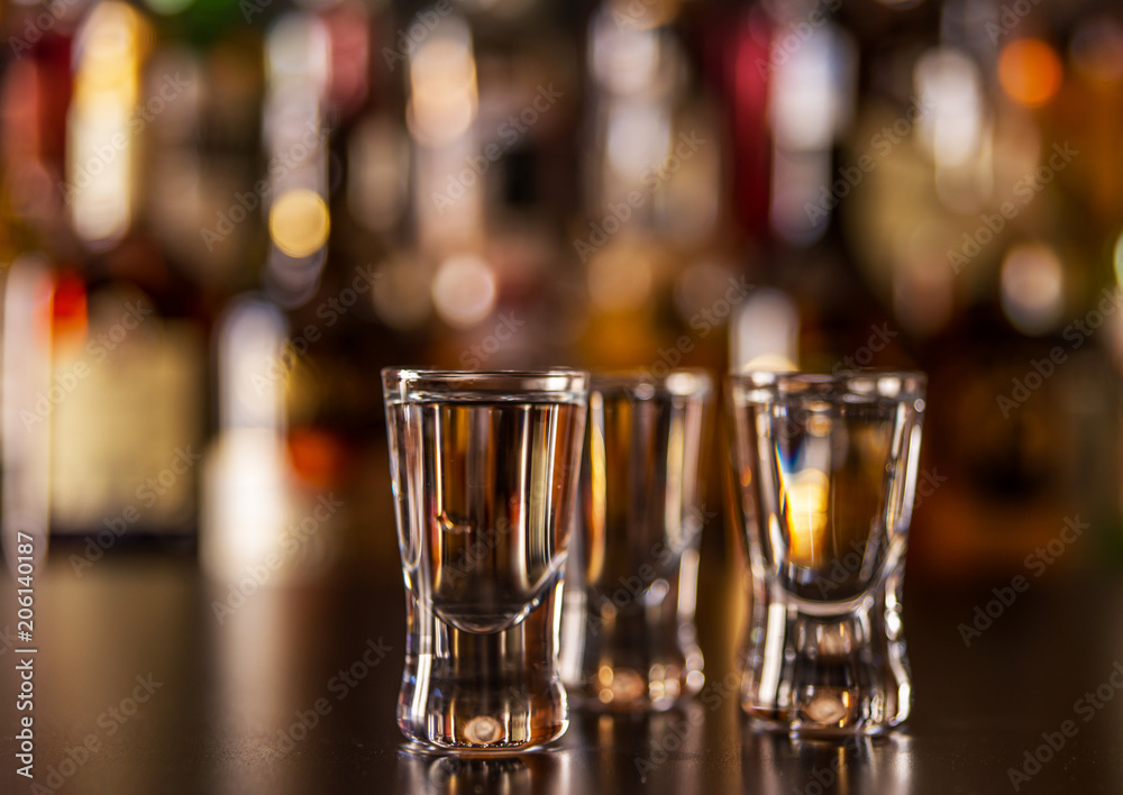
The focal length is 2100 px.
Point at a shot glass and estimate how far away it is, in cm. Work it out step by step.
Location: (483, 548)
Edges: (480, 750), (486, 373)
Apparent span = sqrt((486 - 480)^2 + (750 - 373)^2) = 377 px
Actual span: about 8.5 cm
Distance = focal length * actual span / apparent span = 2100 * 8.5 / 377 = 47.3 cm
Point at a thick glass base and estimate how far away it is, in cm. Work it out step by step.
Location: (483, 683)
Edges: (402, 690), (557, 678)
Apparent span = sqrt((557 - 402)^2 + (690 - 678)^2) = 155 px
Actual span: about 3.5 cm
Distance = focal length * actual span / apparent span = 2100 * 3.5 / 155 = 47.4 cm
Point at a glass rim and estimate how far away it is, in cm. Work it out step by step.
Location: (485, 383)
Edges: (382, 383), (586, 385)
Apparent span = sqrt((586 - 382)^2 + (385 - 383)^2) = 204 px
Actual span: about 4.6 cm
Distance = focal length * actual span / apparent span = 2100 * 4.6 / 204 = 47.4 cm
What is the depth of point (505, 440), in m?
0.467
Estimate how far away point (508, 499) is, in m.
0.467
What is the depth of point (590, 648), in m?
0.547
